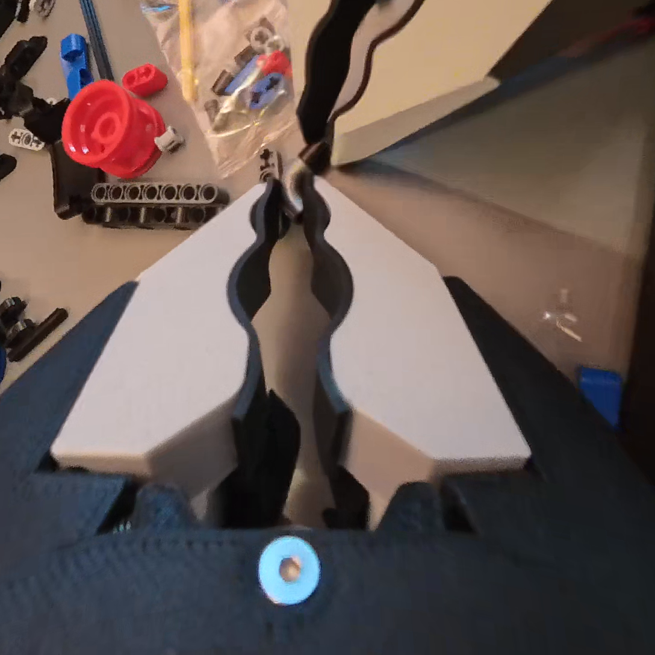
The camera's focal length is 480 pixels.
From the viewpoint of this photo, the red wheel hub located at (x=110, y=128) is 16.3 centimeters away.
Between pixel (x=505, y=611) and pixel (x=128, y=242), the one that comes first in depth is pixel (x=505, y=611).
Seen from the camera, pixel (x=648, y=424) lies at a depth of 11.4 centimeters.
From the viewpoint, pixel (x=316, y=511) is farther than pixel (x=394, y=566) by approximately 9.5 centimeters.
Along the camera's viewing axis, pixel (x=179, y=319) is 8.4 centimeters out.
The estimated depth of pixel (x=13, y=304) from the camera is 18.3 centimeters.
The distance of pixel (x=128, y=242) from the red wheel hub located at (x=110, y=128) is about 4.3 centimeters.
